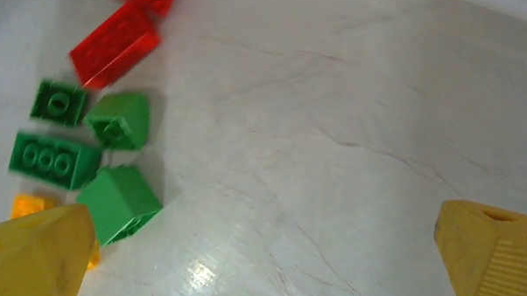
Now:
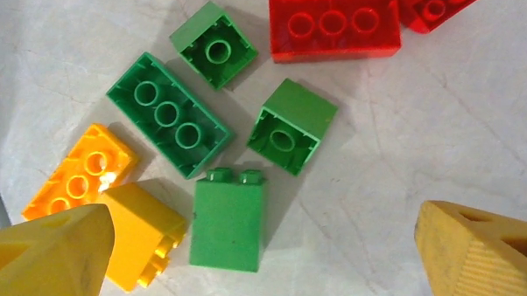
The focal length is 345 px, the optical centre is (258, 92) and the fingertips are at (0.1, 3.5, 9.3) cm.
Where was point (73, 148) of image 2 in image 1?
[9, 216]
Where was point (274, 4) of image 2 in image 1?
[75, 57]
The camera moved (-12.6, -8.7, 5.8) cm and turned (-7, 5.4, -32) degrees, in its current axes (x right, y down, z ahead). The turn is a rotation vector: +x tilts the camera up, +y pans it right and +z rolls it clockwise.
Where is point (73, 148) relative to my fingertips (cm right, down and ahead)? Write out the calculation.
In image 1: (9, 216)
Lens distortion: small
With the camera's turn undone = (9, 216) rotated by (7, -5.4, 32) degrees = (-59, 12)
Disparity in y = 12 − 148 = -136 px
Pixels from centre = 12 − 92 = -80 px
Depth = (focal length × move down − pixels from centre × move ahead) ÷ disparity = (345 × (-8.7) − (-80) × 5.8) ÷ (-136) = (-3001.5 − (-464)) ÷ (-136) = -2537.5 ÷ (-136) = 18.7 cm
Right of the camera = (x − centre x) × depth ÷ focal length = (73 − 258) × 18.7 ÷ 345 = -10.0 cm
Down from the camera = (y − centre y) × depth ÷ focal length = (148 − 92) × 18.7 ÷ 345 = 3.0 cm
Offset = (right, down, depth) − fingertips = (-10.0, 3.0, 18.7) − (0.1, 3.5, 9.3) = (-10.1, -0.5, 9.4) cm
If I closed now, would that point be between the fingertips? no
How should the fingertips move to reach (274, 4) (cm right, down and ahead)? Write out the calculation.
In image 1: (75, 57)
Lens distortion: small
With the camera's turn undone = (75, 57) rotated by (7, -5.4, 32) degrees = (88, -98)
Disparity in x = 88 − 274 = -186 px
Pixels from centre = 88 − 258 = -170 px
Depth = (focal length × move right − pixels from centre × move ahead) ÷ disparity = (345 × (-12.6) − (-170) × 5.8) ÷ (-186) = (-4347 − (-986)) ÷ (-186) = -3361 ÷ (-186) = 18.1 cm
Right of the camera = (x − centre x) × depth ÷ focal length = (274 − 258) × 18.1 ÷ 345 = 0.8 cm
Down from the camera = (y − centre y) × depth ÷ focal length = (4 − 92) × 18.1 ÷ 345 = -4.6 cm
Offset = (right, down, depth) − fingertips = (0.8, -4.6, 18.1) − (0.1, 3.5, 9.3) = (0.7, -8.1, 8.8) cm
If I closed now, would that point be between the fingertips? no
